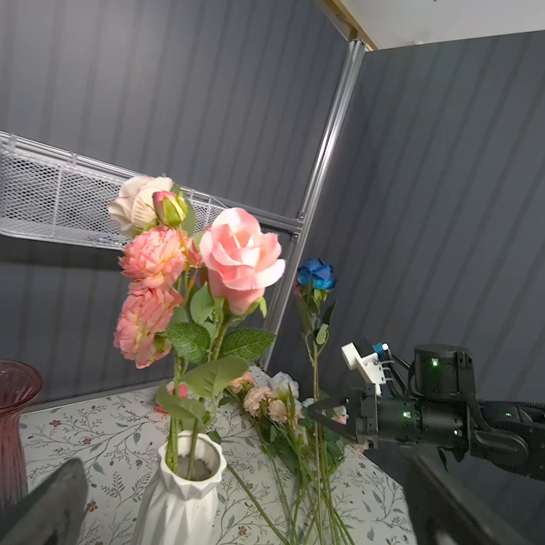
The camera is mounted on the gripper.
* **the pink rose seen at (240, 252) est. width:** 2 inches.
* **the white vase camera distance:** 12 inches.
